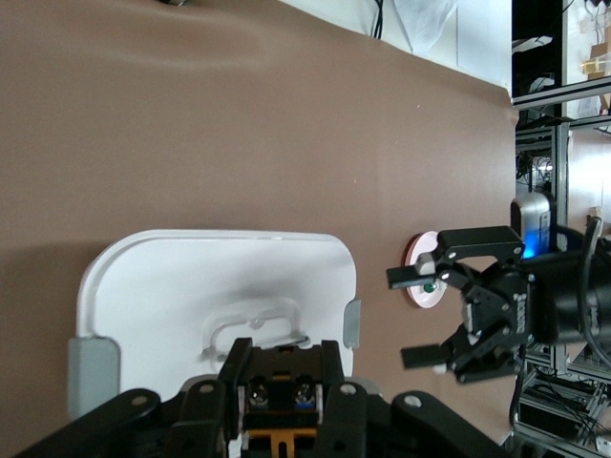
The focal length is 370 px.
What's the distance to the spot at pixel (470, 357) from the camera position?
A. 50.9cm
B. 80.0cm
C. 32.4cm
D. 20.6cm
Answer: C. 32.4cm
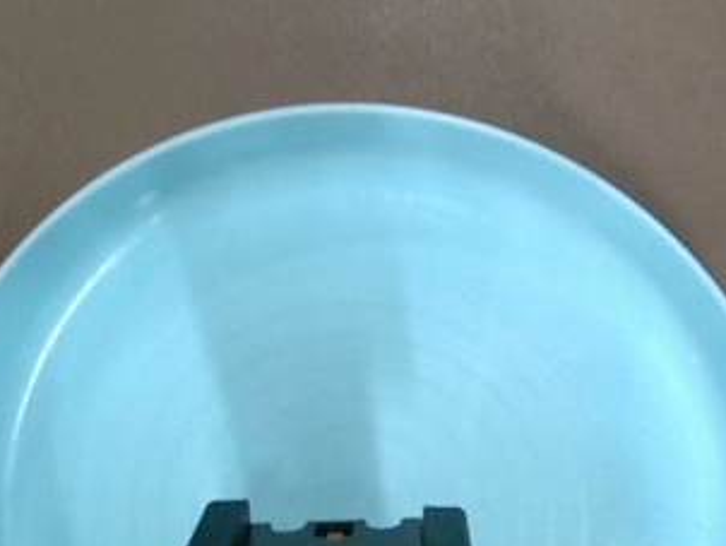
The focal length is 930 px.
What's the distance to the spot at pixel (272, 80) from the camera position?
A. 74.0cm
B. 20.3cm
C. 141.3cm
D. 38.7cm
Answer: B. 20.3cm
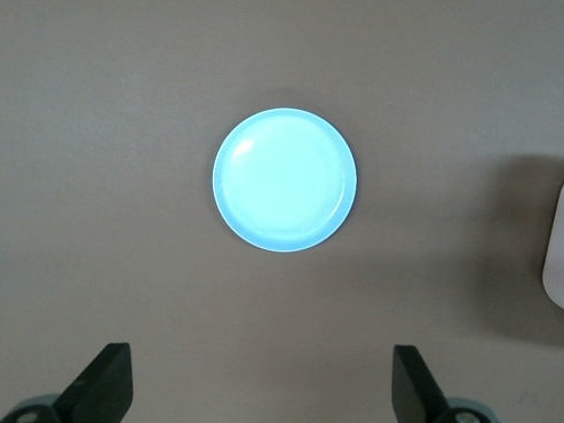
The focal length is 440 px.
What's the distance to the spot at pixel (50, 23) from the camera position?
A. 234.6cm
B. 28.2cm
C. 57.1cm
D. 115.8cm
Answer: C. 57.1cm
